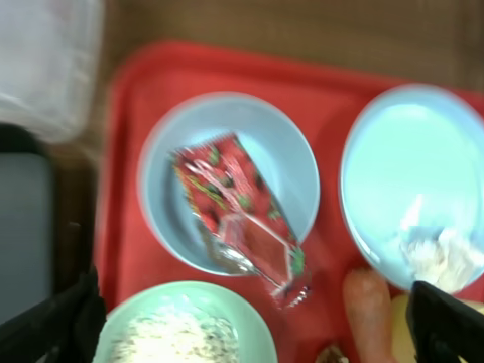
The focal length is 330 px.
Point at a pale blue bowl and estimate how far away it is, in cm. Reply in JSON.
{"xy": [421, 147], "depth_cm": 31.4}
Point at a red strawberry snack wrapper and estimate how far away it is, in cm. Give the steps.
Position in the image: (231, 200)
Edge pixels: (198, 146), (295, 305)
Size in pixels = sqrt((295 - 198)^2 + (305 - 146)^2) = 186 px
Actual size: about 13.5 cm
Depth = focal length * actual size / size in pixels = 330 * 13.5 / 186 = 24.0 cm
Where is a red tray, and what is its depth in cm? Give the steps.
Position in the image: (175, 71)
Edge pixels: (103, 179), (342, 221)
Size in pixels = sqrt((342 - 103)^2 + (221 - 179)^2) = 243 px
Actual size: about 19.5 cm
Depth = focal length * actual size / size in pixels = 330 * 19.5 / 243 = 26.5 cm
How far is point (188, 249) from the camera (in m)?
0.22
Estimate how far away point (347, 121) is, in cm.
29.9
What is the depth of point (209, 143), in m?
0.26
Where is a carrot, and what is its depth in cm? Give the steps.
Position in the image: (366, 291)
Edge pixels: (348, 318), (390, 314)
Size in pixels = sqrt((390 - 348)^2 + (318 - 314)^2) = 42 px
Actual size: about 3.2 cm
Depth = focal length * actual size / size in pixels = 330 * 3.2 / 42 = 25.1 cm
